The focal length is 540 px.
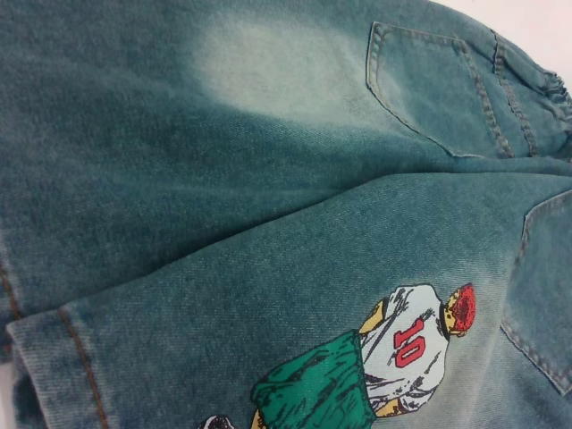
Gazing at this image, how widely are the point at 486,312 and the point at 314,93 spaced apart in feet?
0.486

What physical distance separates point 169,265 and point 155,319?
0.022 meters

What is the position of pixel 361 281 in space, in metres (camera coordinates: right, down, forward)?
(0.035, 0.029, 0.239)

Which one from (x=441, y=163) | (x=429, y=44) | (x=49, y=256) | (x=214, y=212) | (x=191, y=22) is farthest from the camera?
(x=429, y=44)

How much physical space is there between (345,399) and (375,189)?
0.333 ft

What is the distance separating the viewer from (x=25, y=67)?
0.693 feet

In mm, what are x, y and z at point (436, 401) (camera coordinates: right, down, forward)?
(73, 87, 258)

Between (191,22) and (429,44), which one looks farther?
(429,44)

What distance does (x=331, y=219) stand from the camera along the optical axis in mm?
245

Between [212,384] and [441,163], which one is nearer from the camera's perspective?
[212,384]

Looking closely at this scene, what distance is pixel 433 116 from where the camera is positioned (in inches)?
14.02

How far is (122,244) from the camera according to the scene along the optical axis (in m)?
0.202

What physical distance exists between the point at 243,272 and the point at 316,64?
0.494ft

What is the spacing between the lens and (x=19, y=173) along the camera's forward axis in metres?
0.192

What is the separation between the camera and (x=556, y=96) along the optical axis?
17.90 inches

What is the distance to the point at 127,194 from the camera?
21.1 cm

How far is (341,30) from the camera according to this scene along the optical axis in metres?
0.333

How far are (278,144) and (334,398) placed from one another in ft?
0.385

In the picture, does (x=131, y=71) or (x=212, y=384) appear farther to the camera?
(x=131, y=71)

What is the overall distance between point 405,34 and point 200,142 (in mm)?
195

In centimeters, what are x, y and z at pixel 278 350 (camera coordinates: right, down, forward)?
(-0.1, 5.1, 20.8)

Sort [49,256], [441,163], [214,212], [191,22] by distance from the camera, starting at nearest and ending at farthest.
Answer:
[49,256], [214,212], [191,22], [441,163]

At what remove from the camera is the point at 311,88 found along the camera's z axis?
30.0cm
